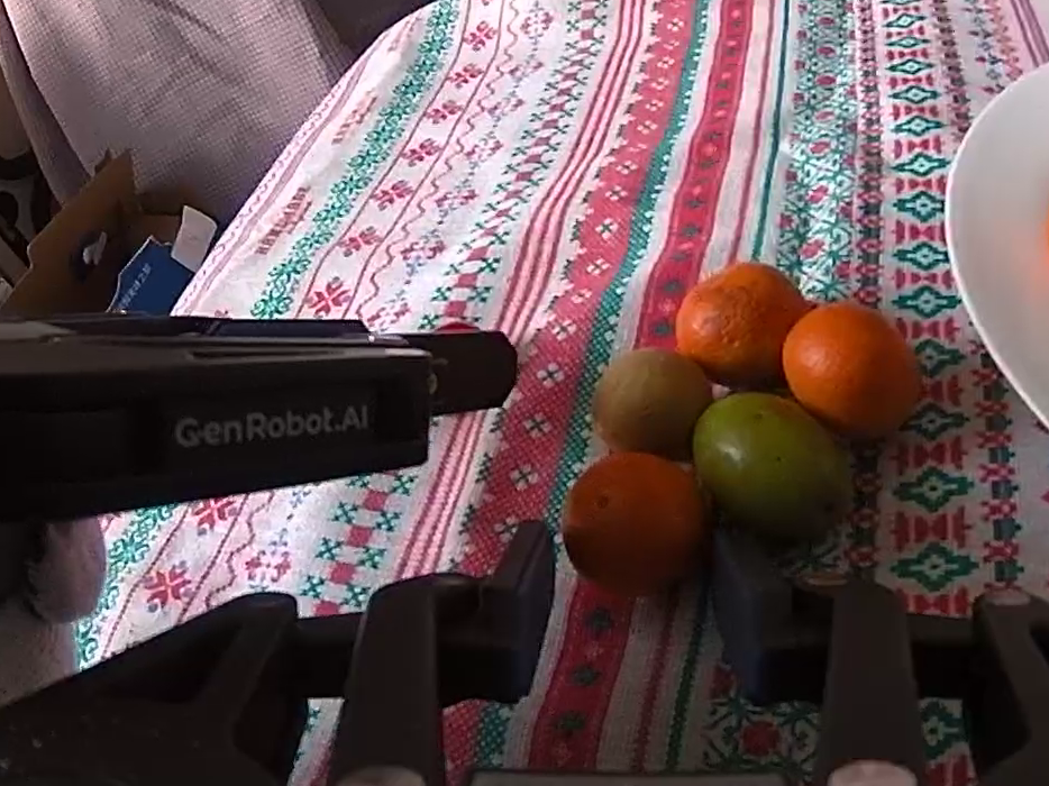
In the camera view, which way is the striped cloth at (577, 135) from the orange at (851, 367): left or right?
left
In image coordinates, must the orange at (851, 367) move up or down to reach the striped cloth at (577, 135)?
up
Which is it for the orange at (851, 367) to reach the striped cloth at (577, 135): farther from the camera, or closer to it?
farther
Does the orange at (851, 367) measure more than 2 cm in width? (yes/no)
yes
